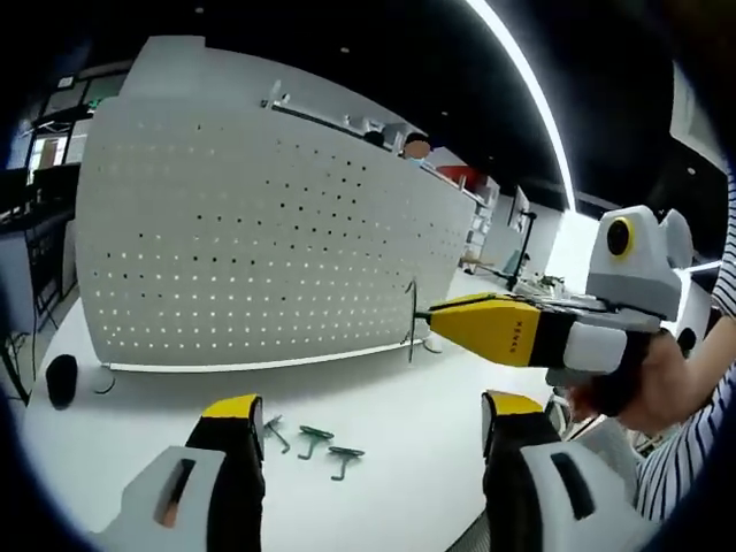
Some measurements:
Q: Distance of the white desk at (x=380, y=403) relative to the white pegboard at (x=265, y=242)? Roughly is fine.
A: 12 inches
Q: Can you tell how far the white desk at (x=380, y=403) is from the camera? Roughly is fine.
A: 14 inches
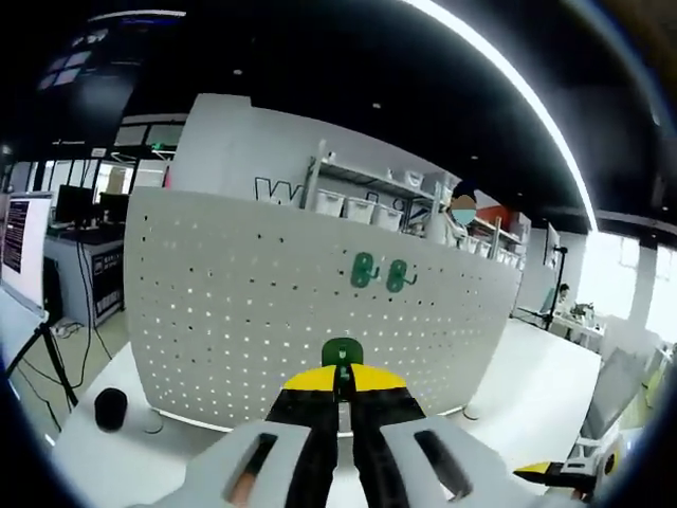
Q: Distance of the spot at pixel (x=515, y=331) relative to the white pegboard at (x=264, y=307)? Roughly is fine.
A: 62 inches
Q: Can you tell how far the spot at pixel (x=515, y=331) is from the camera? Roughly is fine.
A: 43 inches
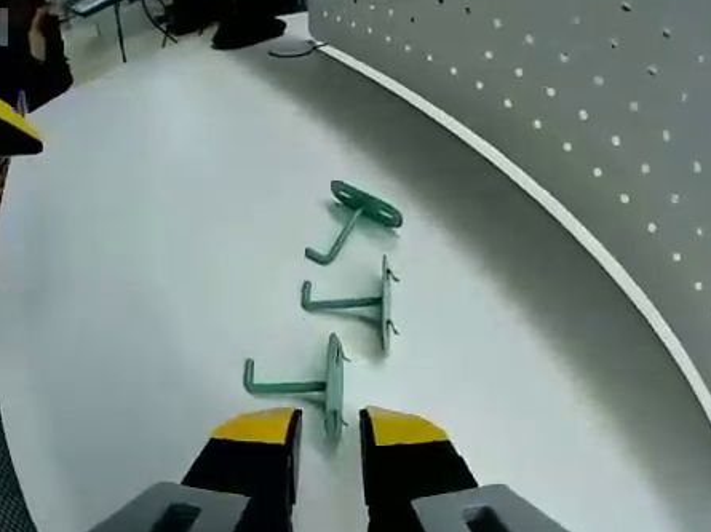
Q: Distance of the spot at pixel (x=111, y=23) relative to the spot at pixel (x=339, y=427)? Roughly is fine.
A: 159 inches
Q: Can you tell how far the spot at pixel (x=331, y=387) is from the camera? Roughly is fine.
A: 5 inches
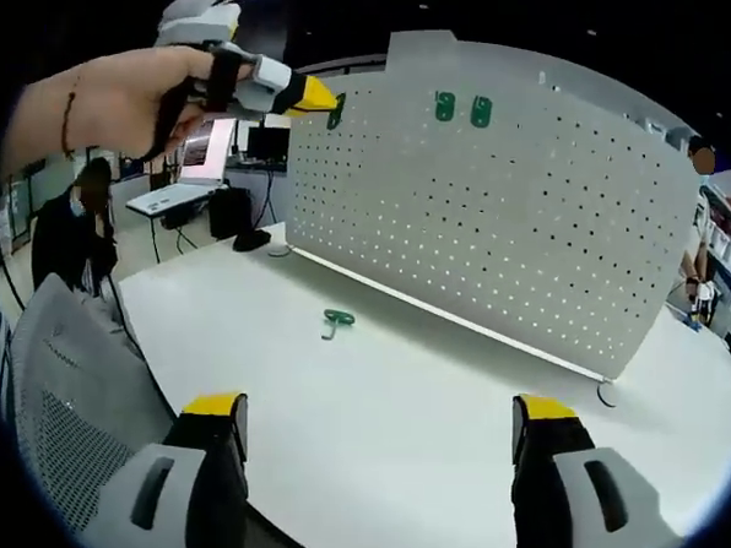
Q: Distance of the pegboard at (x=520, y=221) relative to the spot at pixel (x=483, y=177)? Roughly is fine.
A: 3 inches
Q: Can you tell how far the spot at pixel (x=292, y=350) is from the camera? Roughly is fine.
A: 12 inches
